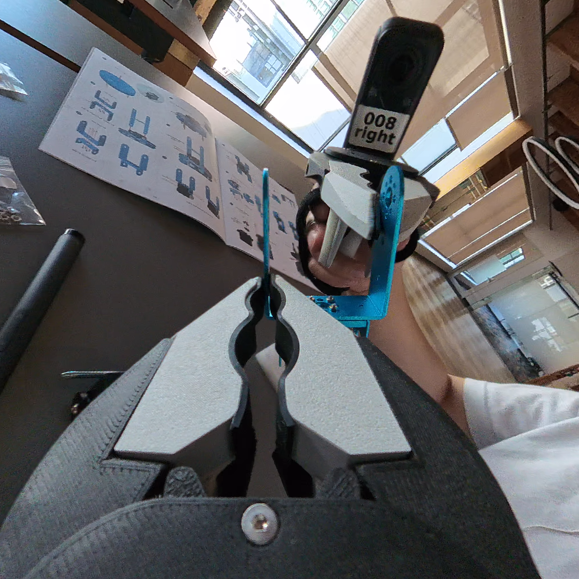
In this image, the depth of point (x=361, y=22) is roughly 3.5 meters.
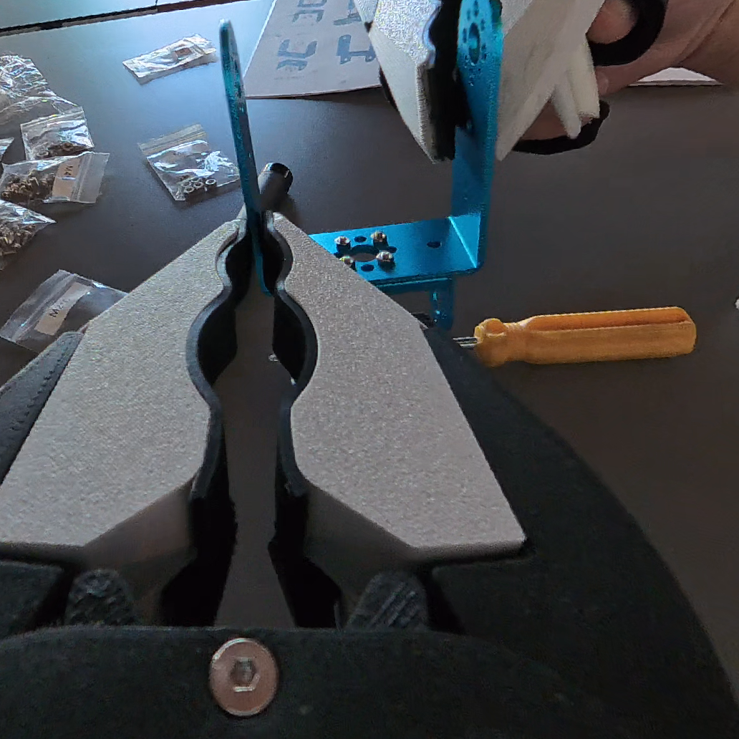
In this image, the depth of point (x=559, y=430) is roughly 0.2 meters.
